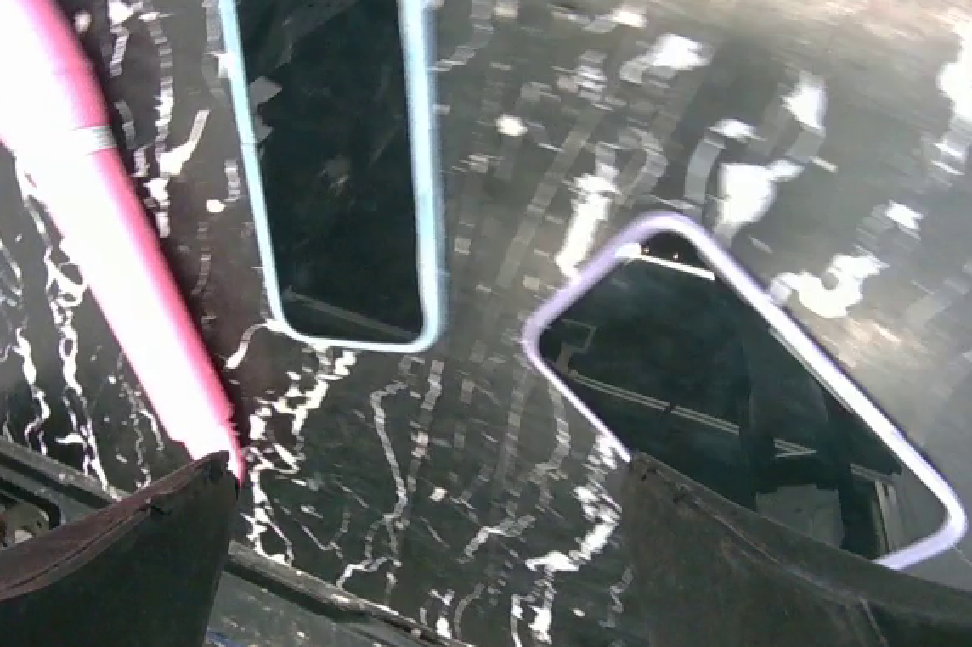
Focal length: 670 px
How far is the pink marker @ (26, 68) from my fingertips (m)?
~0.228 m
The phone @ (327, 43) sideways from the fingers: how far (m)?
0.036 m to the left
